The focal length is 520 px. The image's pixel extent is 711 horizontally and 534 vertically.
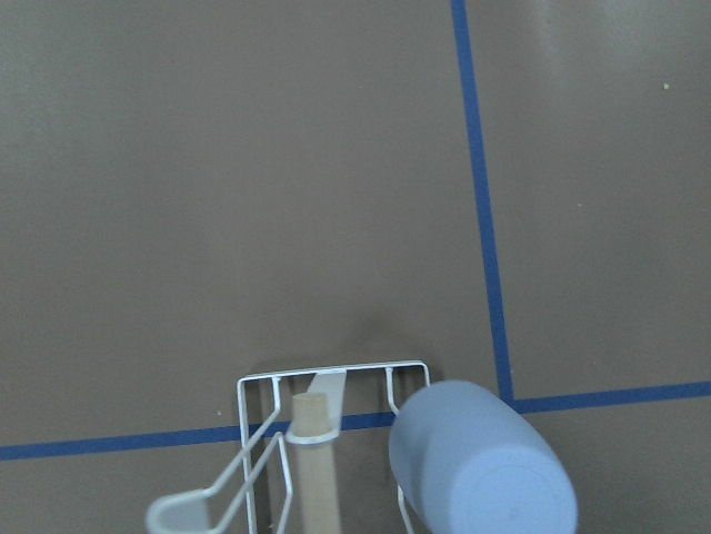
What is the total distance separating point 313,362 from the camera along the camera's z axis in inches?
15.29

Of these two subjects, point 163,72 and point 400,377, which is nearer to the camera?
point 400,377

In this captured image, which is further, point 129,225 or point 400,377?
point 129,225

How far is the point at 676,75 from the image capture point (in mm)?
390

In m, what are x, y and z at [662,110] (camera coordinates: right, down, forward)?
(0.232, -0.120, 0.389)

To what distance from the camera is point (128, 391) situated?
0.396 metres

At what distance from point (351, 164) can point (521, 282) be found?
0.157 meters

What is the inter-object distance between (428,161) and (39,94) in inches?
12.51

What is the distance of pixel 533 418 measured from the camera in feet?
1.234

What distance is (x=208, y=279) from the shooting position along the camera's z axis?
0.398 m

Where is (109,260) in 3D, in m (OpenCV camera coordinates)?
(-0.192, -0.007, 0.403)

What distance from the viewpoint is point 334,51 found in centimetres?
40.5

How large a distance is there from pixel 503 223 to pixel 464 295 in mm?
62

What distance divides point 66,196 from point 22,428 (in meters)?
0.184

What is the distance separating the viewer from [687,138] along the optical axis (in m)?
0.387

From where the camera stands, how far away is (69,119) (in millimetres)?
413

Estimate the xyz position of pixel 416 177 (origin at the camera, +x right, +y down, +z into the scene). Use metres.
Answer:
(0.046, -0.070, 0.395)

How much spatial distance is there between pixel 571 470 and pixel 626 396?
0.067m

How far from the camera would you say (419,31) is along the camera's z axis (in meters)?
0.402

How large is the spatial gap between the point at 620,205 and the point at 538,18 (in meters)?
0.158

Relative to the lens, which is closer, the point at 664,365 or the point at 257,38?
the point at 664,365
